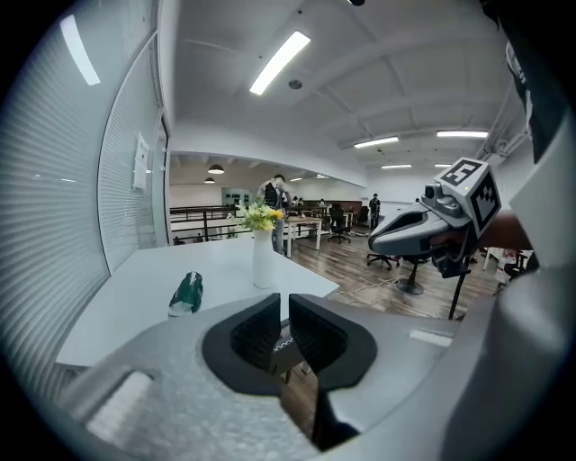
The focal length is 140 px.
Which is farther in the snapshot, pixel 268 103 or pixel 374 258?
pixel 268 103

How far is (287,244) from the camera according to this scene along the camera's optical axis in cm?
280.2

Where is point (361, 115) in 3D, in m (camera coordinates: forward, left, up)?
(2.694, -1.959, 2.984)

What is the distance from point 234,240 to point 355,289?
63.77 inches

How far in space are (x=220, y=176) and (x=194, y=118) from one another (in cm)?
217.0

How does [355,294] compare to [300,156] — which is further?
[300,156]

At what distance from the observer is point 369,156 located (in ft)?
14.581

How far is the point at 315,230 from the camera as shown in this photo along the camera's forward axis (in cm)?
410.0

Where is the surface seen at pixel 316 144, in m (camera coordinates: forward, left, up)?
(3.811, -0.914, 2.640)

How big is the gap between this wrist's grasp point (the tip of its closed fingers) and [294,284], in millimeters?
484

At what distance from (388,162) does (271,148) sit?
4.583 meters

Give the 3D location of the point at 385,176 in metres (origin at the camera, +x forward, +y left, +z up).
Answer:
(4.568, -3.977, 2.116)

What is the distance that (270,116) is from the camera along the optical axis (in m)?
2.951

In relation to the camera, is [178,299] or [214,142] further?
[214,142]

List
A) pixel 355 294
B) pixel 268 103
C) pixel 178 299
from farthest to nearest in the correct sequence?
pixel 268 103, pixel 355 294, pixel 178 299

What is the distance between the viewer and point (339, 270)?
2.144m

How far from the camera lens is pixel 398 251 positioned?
0.139m

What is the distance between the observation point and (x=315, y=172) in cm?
399.2

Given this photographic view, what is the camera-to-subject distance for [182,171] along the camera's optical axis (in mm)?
3514

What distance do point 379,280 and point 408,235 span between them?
7.159 feet

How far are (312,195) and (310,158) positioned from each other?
67.86 inches

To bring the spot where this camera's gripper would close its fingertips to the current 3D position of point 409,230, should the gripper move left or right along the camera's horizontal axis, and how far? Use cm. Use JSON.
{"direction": "right", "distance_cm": 14.4}

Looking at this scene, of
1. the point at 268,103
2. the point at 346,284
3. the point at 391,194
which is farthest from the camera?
the point at 391,194

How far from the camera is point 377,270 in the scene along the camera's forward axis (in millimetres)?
2033

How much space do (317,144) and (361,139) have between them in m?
1.521

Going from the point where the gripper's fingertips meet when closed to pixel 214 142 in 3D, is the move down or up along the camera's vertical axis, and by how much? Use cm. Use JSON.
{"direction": "up", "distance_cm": 192.1}

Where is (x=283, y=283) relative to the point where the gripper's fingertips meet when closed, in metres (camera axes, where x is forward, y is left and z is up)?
(0.458, 0.027, -0.188)
